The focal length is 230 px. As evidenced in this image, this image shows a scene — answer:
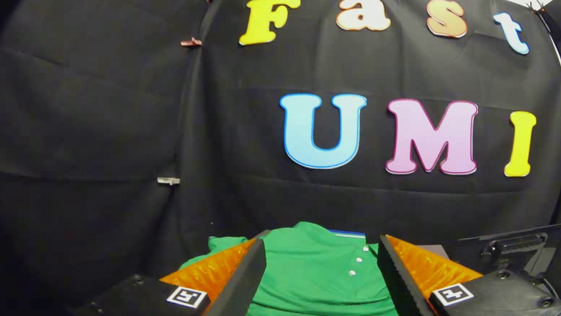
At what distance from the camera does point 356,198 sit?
2.775 feet

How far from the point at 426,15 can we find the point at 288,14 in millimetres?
635

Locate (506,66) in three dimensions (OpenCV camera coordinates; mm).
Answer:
(971, -437, 559)

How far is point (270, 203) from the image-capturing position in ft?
3.161

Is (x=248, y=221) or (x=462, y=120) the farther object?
(x=248, y=221)

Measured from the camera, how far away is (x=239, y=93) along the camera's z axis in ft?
3.150

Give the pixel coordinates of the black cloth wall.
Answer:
(94,123)

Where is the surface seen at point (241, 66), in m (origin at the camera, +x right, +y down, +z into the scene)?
(-0.188, -0.453, 0.948)

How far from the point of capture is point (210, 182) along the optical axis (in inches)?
41.38

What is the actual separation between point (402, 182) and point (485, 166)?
0.371 meters

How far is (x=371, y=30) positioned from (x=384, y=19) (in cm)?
9.4

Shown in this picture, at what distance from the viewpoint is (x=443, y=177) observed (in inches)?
28.47

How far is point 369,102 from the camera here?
0.798 m

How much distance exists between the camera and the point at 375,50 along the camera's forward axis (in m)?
0.766

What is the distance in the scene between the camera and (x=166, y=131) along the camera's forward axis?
3.163 ft

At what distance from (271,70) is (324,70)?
0.223m

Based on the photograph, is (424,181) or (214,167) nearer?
(424,181)
